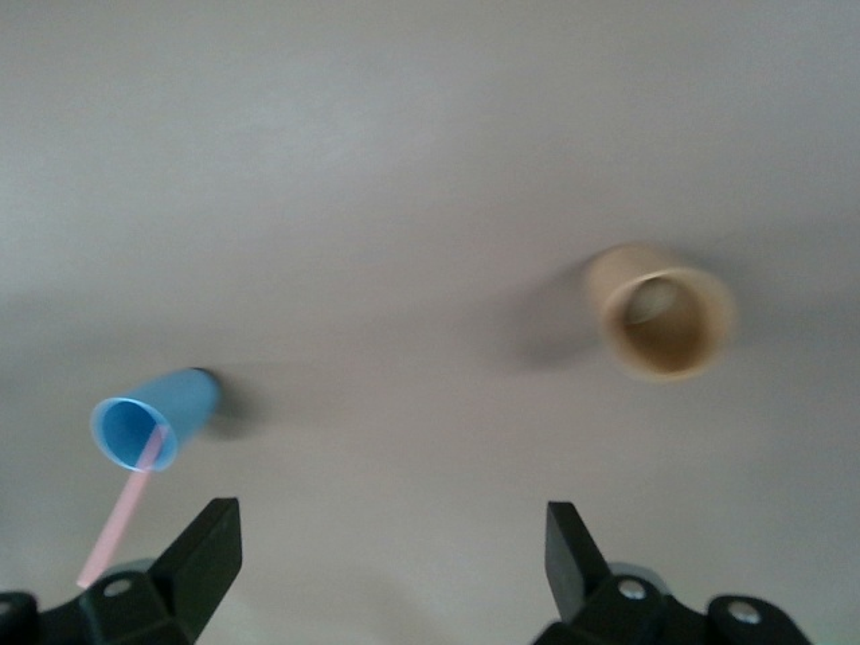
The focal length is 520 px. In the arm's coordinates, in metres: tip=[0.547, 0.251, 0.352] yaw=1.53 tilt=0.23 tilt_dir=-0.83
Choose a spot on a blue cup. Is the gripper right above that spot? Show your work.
Blue cup: at (178, 402)
Spot straight below the gripper: (479, 284)
Error right in the image: about -0.293 m
Error up in the image: about -0.110 m
Image right, in the arm's axes = (cos(yaw), sin(yaw)) = (cos(1.53), sin(1.53)) = (0.041, 0.999)
Image up, in the arm's axes = (-sin(yaw), cos(yaw)) = (-0.999, 0.041)
Move = error right * image right + error up * image up = -0.293 * (0.041, 0.999) + (-0.110) * (-0.999, 0.041) = (0.098, -0.297) m
New position = tip + move = (0.547, 0.251) + (0.098, -0.297) = (0.645, -0.046) m
Length of the move = sqrt(0.098^2 + (-0.297)^2) = 0.313 m
Lined up (within 0.02 m)? 0.313 >= 0.02, so no
